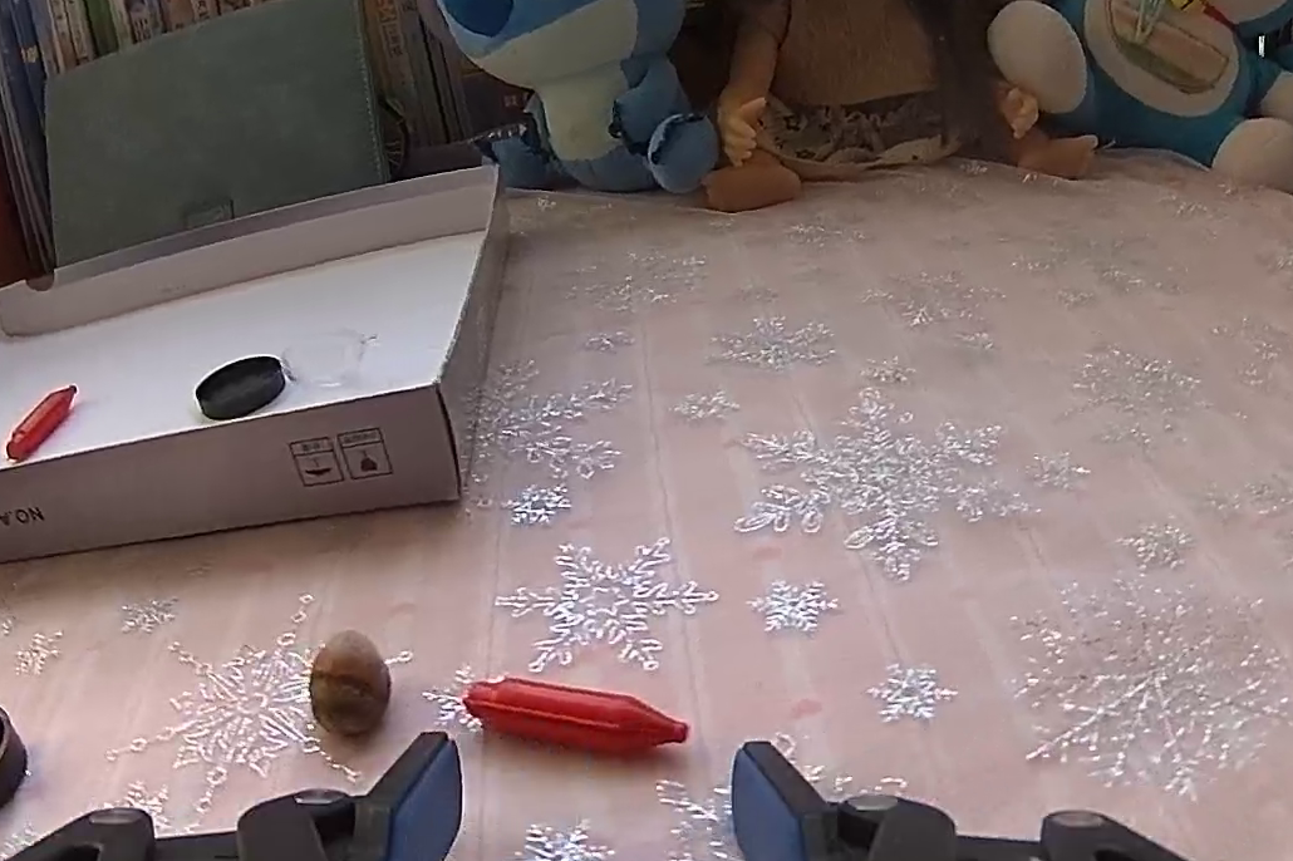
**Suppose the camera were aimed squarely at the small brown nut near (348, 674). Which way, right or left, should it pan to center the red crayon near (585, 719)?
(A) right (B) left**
(A) right

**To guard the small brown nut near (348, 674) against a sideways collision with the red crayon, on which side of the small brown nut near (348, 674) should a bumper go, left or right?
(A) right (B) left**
(A) right

